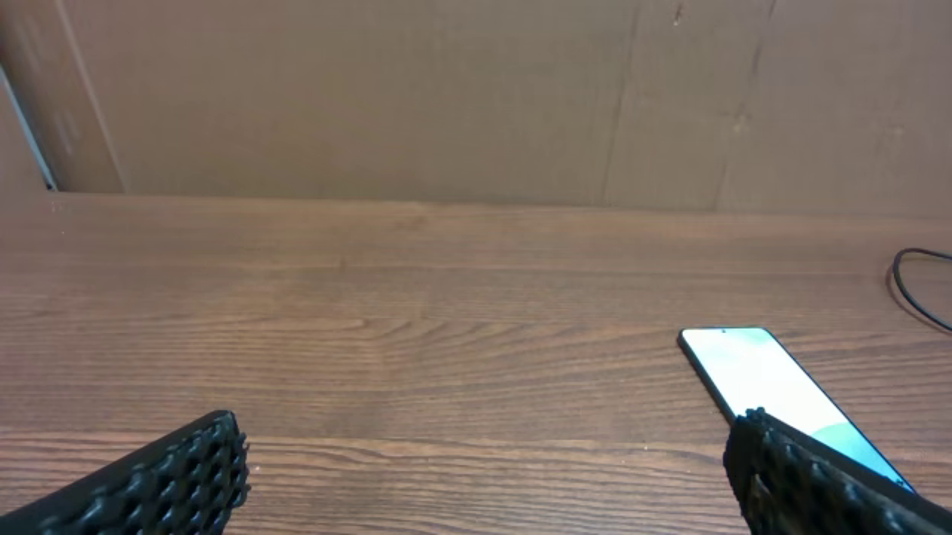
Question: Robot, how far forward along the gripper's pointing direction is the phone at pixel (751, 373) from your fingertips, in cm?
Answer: 20.6 centimeters

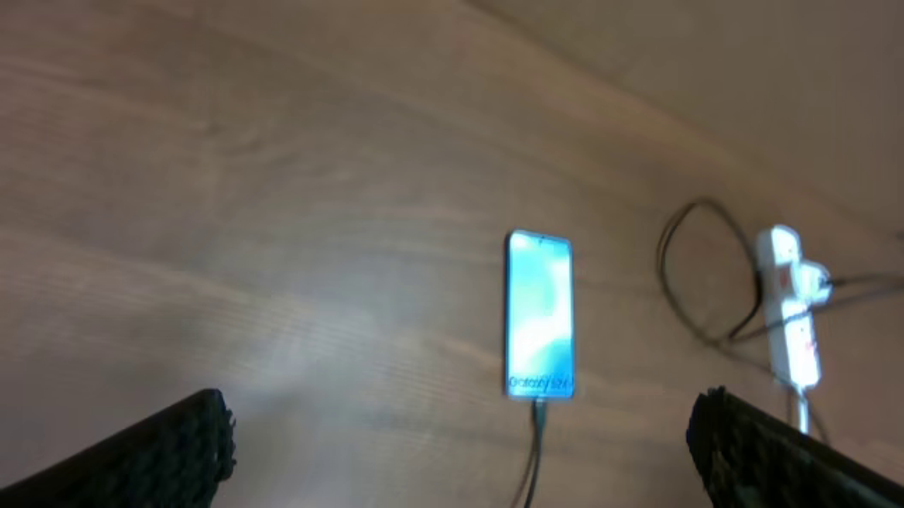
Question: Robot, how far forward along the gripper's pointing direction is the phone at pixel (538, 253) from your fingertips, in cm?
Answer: 34.4 centimeters

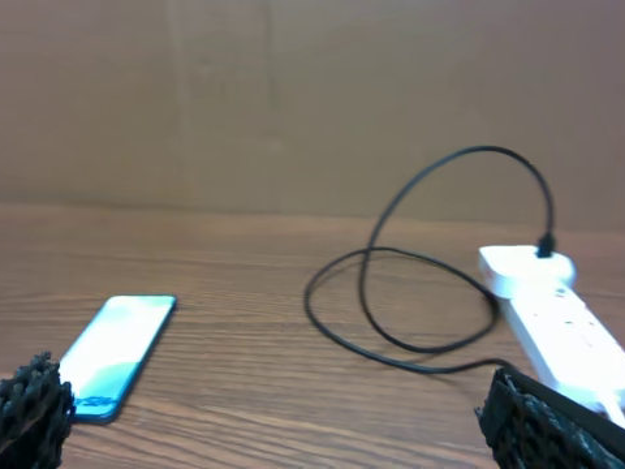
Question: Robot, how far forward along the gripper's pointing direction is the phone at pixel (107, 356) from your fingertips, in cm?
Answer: 21.6 centimeters

